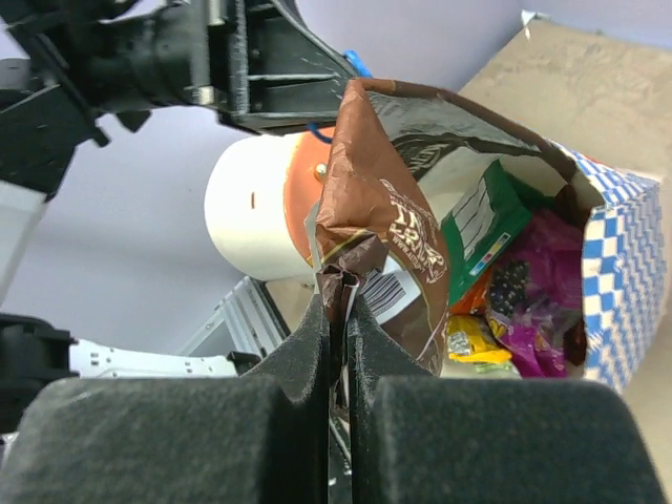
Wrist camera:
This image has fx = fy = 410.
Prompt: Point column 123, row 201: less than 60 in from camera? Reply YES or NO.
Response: YES.

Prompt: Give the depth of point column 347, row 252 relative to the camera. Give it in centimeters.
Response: 13.1 cm.

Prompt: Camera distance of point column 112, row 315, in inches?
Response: 29.0 in.

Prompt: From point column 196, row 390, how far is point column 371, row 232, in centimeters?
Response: 10.8 cm.

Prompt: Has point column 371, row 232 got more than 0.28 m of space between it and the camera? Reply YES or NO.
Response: NO.

